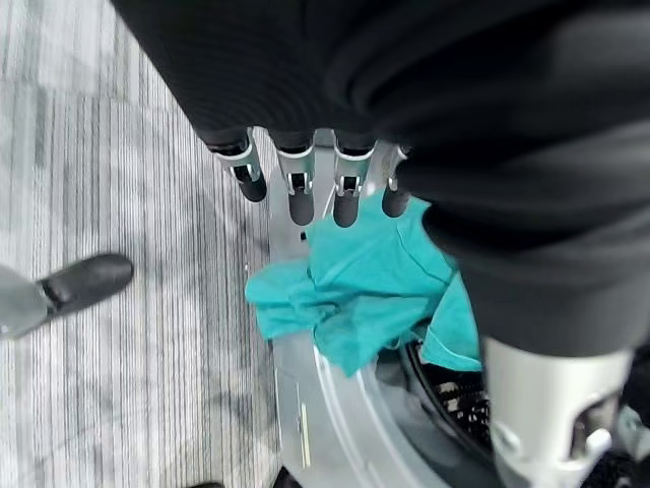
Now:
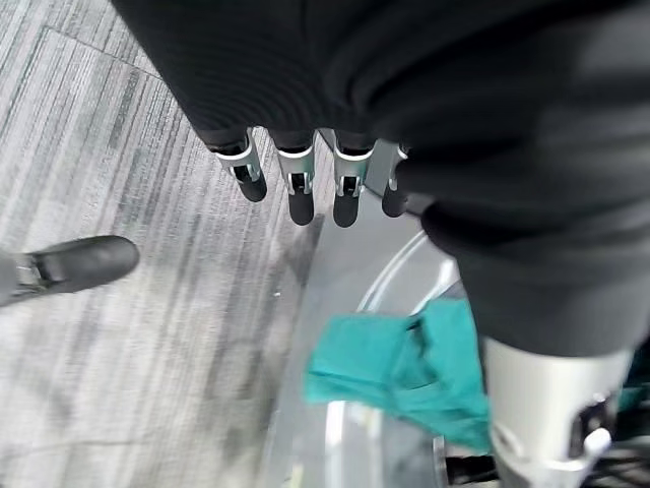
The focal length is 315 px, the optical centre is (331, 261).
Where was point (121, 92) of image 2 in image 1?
[33, 113]
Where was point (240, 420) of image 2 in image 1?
[245, 387]
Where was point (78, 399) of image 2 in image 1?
[85, 405]
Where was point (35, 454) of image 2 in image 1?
[61, 464]
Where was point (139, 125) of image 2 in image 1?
[60, 141]
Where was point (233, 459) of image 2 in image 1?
[247, 422]
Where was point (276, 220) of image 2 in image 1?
[224, 197]
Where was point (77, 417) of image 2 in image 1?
[90, 421]
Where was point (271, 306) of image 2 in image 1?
[243, 279]
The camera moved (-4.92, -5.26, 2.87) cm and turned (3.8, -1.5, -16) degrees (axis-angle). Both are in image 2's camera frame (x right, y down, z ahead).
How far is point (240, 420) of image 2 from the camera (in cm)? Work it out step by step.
In image 1: (245, 387)
Lens distortion: small
Without the rotation = (245, 387) rotated by (-3.8, 1.5, 16) degrees = (217, 382)
Parallax in y = 382 - 420 = -38 px
Pixels from centre = 382 - 261 = 121 px
Depth = (focal length * move down - pixels from centre * move ahead) / parallax = (315 * (-5.26) - 121 * 2.87) / (-38) = (-1656.9 - 347.27) / (-38) = -2004.17 / (-38) = 52.7 cm
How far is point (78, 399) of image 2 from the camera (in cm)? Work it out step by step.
In image 1: (85, 405)
Lens distortion: small
Without the rotation = (85, 405) rotated by (-3.8, 1.5, 16) degrees = (59, 354)
Parallax in y = 354 - 399 = -45 px
Pixels from centre = 354 - 261 = 93 px
Depth = (focal length * move down - pixels from centre * move ahead) / parallax = (315 * (-5.26) - 93 * 2.87) / (-45) = (-1656.9 - 266.91) / (-45) = -1923.81 / (-45) = 42.8 cm
